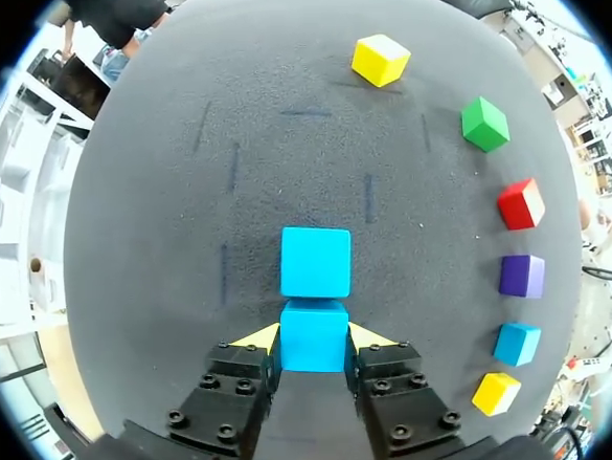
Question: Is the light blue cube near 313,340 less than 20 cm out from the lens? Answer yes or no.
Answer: yes

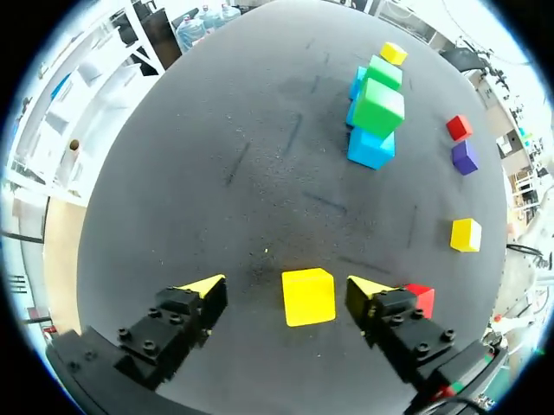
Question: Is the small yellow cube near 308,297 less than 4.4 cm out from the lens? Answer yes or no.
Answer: no

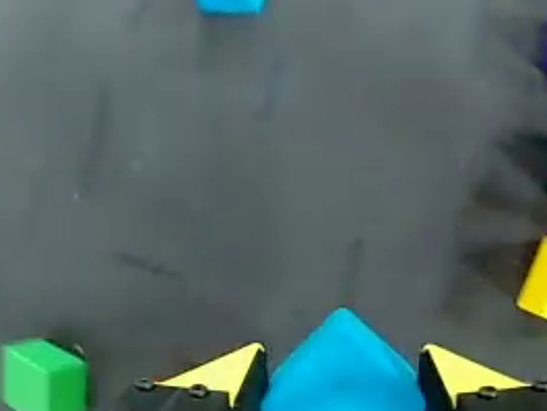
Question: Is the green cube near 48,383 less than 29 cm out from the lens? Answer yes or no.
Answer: yes

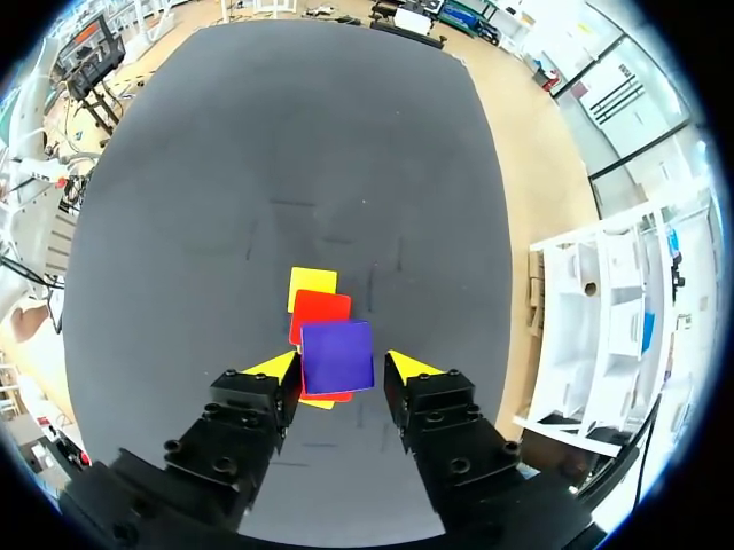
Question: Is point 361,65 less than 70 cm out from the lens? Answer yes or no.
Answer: yes

